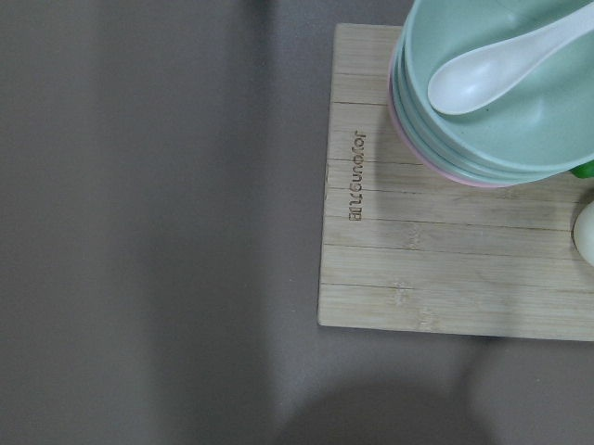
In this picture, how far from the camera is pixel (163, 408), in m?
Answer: 0.350 m.
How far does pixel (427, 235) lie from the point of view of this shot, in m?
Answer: 0.339 m.
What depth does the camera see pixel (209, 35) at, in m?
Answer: 0.352 m.
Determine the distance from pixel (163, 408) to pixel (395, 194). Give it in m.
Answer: 0.257 m.
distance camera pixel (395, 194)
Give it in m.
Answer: 0.340 m.
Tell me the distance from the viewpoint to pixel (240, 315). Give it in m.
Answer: 0.350 m.
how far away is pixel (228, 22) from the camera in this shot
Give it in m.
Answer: 0.351 m.
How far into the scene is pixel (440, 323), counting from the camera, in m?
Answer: 0.340 m.
